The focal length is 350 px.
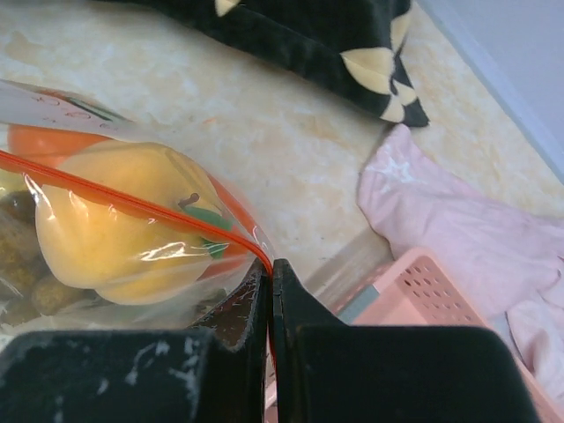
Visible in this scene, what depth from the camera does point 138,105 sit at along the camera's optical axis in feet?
1.176

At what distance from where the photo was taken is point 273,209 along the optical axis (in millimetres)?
370

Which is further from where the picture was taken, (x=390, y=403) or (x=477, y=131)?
(x=477, y=131)

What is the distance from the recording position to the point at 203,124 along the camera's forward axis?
37.1 centimetres

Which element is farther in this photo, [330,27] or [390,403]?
[330,27]

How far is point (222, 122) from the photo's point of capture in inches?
14.80

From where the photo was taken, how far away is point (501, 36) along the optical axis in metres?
0.457

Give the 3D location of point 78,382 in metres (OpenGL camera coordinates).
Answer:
(-0.018, -0.015, -0.030)

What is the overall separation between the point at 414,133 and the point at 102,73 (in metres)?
0.364

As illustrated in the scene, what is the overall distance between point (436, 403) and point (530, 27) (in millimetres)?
557

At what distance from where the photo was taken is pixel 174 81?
373 mm

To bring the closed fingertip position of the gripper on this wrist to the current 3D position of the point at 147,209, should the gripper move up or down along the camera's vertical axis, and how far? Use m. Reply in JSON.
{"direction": "up", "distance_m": 0.022}

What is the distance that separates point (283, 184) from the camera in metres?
0.378

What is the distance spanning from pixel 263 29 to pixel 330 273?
0.256 m

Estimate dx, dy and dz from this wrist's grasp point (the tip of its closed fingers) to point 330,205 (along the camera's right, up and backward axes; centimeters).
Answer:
(5.7, 3.0, -23.7)

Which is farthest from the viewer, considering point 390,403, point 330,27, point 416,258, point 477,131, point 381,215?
point 477,131

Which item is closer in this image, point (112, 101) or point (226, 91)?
point (112, 101)

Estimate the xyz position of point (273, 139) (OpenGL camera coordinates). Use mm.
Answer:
(-9, 83, -386)

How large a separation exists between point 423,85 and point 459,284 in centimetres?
27.4

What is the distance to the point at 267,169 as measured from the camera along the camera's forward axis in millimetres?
377

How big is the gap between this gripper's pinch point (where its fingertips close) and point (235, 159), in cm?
24.1

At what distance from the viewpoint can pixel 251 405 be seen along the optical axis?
0.061 metres

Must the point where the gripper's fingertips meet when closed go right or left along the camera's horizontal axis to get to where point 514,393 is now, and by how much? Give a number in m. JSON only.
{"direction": "right", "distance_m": 0.024}

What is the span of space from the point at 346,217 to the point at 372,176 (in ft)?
0.178

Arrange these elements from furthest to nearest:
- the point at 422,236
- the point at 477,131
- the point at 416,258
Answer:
the point at 477,131 > the point at 422,236 > the point at 416,258

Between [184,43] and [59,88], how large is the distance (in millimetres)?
138

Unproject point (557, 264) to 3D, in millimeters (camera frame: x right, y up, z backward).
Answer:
(279, -51, -345)
